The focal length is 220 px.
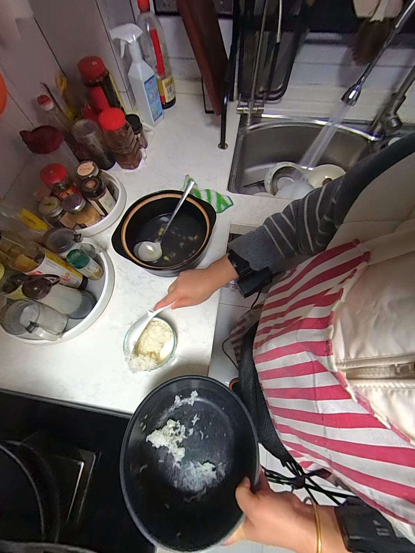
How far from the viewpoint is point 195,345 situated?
1.722 feet

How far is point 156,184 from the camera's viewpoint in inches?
28.15

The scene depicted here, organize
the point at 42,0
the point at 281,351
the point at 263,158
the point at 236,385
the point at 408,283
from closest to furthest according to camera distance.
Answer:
the point at 408,283, the point at 281,351, the point at 42,0, the point at 263,158, the point at 236,385

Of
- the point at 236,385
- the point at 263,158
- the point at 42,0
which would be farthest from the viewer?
the point at 236,385

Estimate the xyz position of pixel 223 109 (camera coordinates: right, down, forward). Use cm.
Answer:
(4.9, -51.8, 68.0)

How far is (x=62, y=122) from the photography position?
0.643 meters

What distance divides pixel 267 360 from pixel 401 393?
155 mm

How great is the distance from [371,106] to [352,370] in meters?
0.976

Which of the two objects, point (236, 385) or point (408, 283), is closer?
point (408, 283)

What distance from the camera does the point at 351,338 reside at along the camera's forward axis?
0.649ft

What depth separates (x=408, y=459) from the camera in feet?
0.512

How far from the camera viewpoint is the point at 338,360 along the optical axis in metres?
0.209

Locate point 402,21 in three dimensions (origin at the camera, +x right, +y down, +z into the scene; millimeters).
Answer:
(421, -551, 474)

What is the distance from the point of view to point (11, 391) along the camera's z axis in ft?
1.641

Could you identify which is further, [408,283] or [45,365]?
[45,365]

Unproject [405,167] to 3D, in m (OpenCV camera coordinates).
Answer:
(0.165, -0.091, 0.183)

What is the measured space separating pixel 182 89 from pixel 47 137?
58.1 cm

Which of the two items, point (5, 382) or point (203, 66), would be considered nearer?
point (5, 382)

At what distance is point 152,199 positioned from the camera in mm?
578

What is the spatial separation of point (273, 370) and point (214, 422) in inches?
9.22

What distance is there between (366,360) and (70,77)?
1088mm

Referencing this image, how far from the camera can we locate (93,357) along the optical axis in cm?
52.7

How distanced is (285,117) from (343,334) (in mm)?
905
